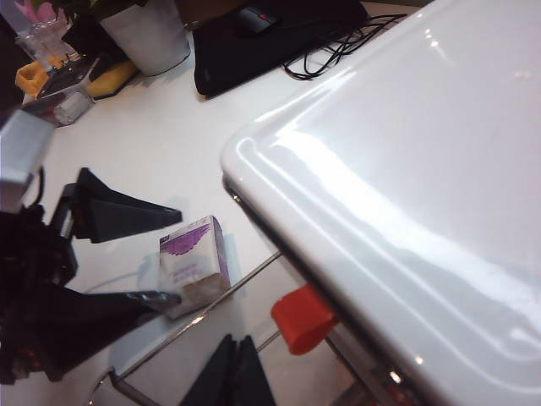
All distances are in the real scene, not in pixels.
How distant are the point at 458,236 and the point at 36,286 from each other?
23.9 centimetres

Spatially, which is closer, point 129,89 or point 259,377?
point 259,377

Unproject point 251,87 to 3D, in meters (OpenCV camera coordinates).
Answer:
(-0.036, -0.171, 0.578)

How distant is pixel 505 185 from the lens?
8.6 centimetres

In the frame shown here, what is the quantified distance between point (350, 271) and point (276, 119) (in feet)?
0.253

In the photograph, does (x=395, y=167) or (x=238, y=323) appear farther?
(x=238, y=323)

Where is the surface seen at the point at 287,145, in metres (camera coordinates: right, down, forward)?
(0.004, -0.019, 0.131)

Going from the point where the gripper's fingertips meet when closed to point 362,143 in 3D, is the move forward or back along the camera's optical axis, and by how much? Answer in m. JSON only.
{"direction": "forward", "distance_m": 0.020}

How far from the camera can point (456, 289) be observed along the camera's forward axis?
0.073m

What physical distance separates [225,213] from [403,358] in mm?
322

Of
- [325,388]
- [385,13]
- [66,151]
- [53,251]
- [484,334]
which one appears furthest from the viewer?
[66,151]

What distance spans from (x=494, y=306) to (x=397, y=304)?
1.6 centimetres

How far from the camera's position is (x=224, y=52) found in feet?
2.174

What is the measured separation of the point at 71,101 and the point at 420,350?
0.862m

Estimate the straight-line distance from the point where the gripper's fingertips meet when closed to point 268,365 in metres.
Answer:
0.170

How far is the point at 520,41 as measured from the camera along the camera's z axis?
0.123m

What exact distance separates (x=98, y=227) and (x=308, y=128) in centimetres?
23.8

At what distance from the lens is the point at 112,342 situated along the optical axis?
0.249m

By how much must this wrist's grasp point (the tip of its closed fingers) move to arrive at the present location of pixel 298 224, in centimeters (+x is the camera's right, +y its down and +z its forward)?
(1.5, -3.1, 0.6)

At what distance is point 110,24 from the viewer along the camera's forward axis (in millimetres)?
717

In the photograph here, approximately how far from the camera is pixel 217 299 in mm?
300

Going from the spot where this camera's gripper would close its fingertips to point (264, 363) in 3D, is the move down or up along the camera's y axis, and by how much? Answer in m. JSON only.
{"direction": "down", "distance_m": 0.069}

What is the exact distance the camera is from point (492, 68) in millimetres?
118

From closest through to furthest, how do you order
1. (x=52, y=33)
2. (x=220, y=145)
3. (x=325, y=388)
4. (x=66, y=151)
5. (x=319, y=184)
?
(x=319, y=184), (x=325, y=388), (x=220, y=145), (x=66, y=151), (x=52, y=33)

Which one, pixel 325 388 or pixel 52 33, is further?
pixel 52 33

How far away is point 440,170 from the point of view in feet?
0.315

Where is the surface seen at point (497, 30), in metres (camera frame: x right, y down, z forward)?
(0.076, -0.059, 0.133)
